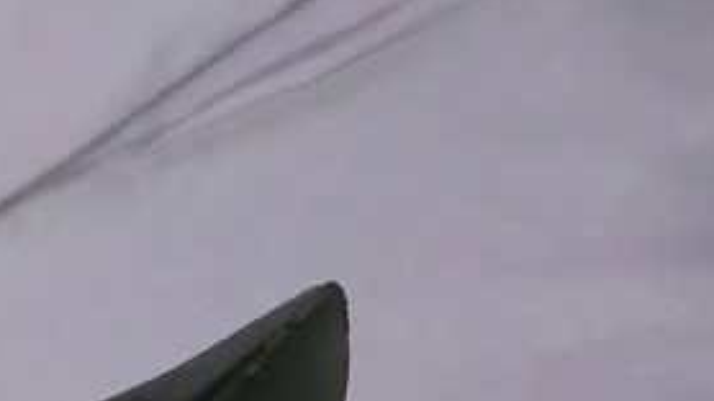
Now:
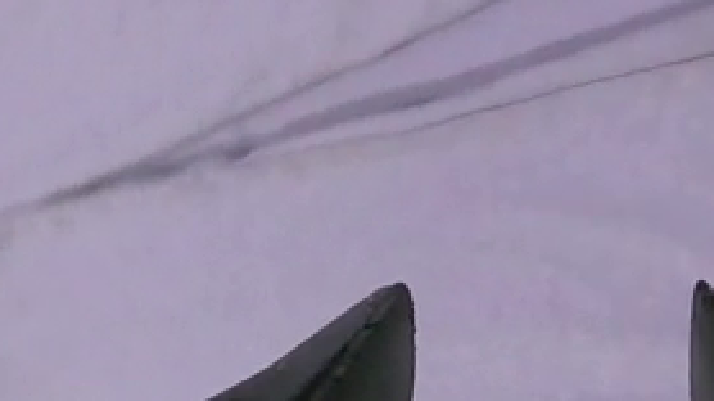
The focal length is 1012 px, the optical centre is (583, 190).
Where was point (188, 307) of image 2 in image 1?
out of view
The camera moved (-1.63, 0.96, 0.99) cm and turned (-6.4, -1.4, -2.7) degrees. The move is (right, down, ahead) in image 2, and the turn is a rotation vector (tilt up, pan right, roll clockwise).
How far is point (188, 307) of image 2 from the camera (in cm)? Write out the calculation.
In image 1: out of view, so can't triangulate
Depth by eye ≈ 29.8 cm
